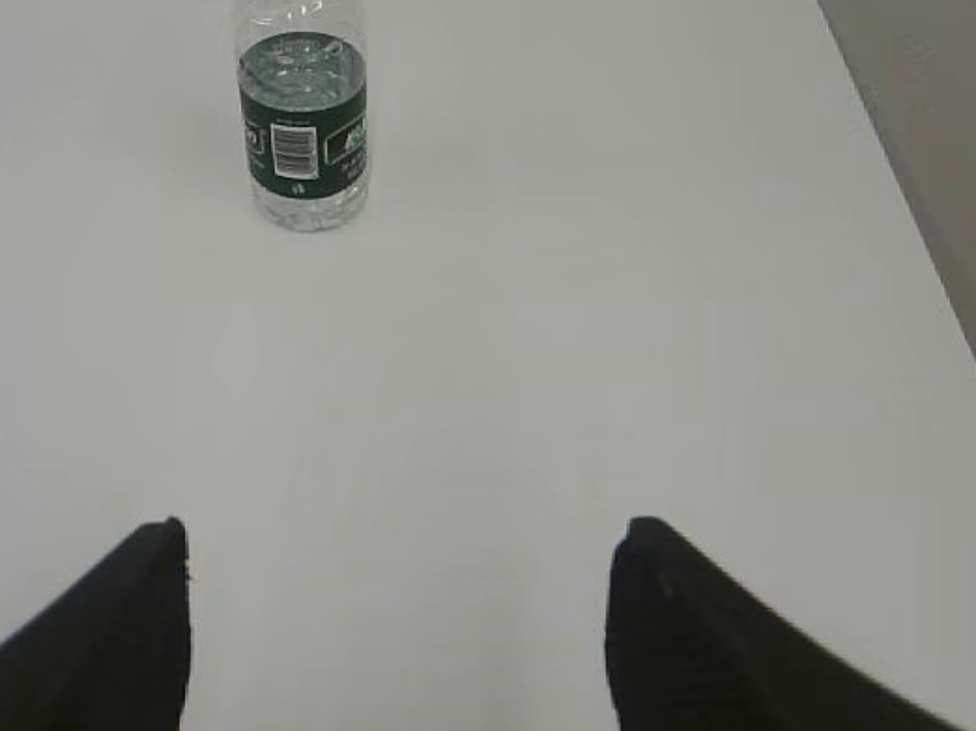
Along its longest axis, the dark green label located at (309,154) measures 82 millimetres.
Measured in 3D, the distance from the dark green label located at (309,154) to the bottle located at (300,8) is 67 millimetres.
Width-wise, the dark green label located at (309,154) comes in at 56 millimetres.
